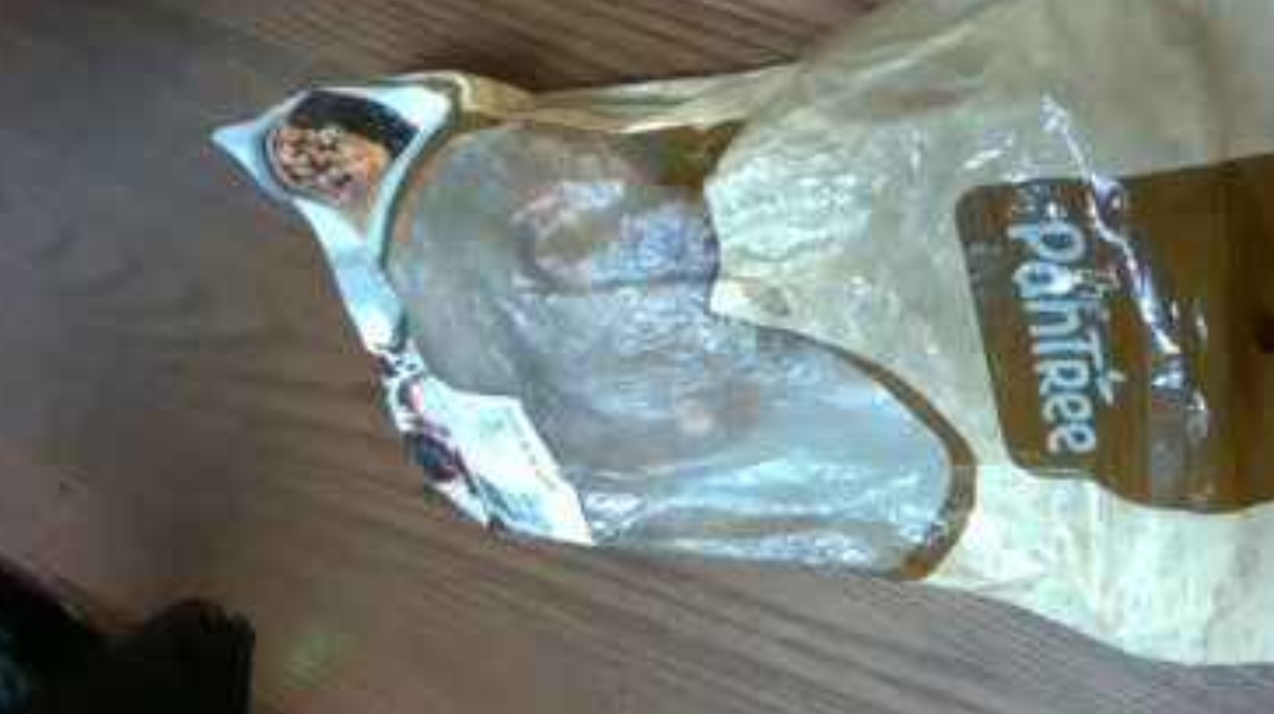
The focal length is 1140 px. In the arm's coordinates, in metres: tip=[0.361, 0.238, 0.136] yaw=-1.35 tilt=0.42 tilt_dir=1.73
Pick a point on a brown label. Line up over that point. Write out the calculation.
Brown label: pixel (1146, 274)
Going straight down, the gripper lands at: (1092, 203)
Gap right in the picture ≈ 0.009 m
Gap up in the picture ≈ -0.013 m
Picture right, in the arm's axes = (cos(yaw), sin(yaw)) = (cos(-1.35), sin(-1.35)) = (0.219, -0.976)
Picture up, in the arm's axes = (-sin(yaw), cos(yaw)) = (0.976, 0.219)
Move = gap right × picture right + gap up × picture up = 0.009 × (0.219, -0.976) + (-0.013) × (0.976, 0.219) = (-0.011, -0.012) m
Target = tip + move = (0.361, 0.238) + (-0.011, -0.012) = (0.350, 0.226) m
Length of the move = √((-0.011)² + (-0.012)²) = 0.016 m
Lined up already (within 0.02 m)? 0.016 < 0.02, so yes
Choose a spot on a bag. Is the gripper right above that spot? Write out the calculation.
Bag: pixel (859, 309)
Going straight down, the gripper lands at: (1092, 203)
Gap right in the picture ≈ -0.040 m
Gap up in the picture ≈ -0.026 m
Picture right, in the arm's axes = (cos(yaw), sin(yaw)) = (cos(-1.35), sin(-1.35)) = (0.219, -0.976)
Picture up, in the arm's axes = (-sin(yaw), cos(yaw)) = (0.976, 0.219)
Move = gap right × picture right + gap up × picture up = -0.040 × (0.219, -0.976) + (-0.026) × (0.976, 0.219) = (-0.034, 0.033) m
Target = tip + move = (0.361, 0.238) + (-0.034, 0.033) = (0.327, 0.271) m
Length of the move = √((-0.034)² + 0.033²) = 0.047 m
Lined up (within 0.02 m)? 0.047 ≥ 0.02, so no
